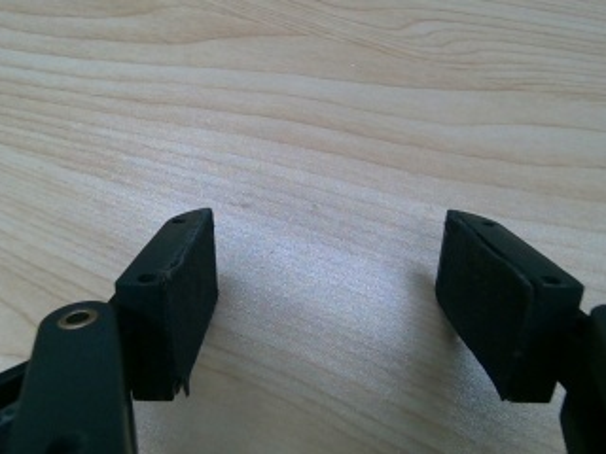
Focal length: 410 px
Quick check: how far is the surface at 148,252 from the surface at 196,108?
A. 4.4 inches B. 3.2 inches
B.
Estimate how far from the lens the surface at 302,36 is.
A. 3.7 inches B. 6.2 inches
B.
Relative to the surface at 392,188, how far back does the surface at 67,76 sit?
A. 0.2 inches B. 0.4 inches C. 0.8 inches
C.
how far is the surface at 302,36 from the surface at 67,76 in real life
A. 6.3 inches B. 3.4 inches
B.
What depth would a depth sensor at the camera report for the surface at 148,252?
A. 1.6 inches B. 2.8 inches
B.
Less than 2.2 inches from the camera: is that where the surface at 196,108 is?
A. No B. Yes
A.
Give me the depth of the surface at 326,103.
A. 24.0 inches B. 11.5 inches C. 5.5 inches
C.
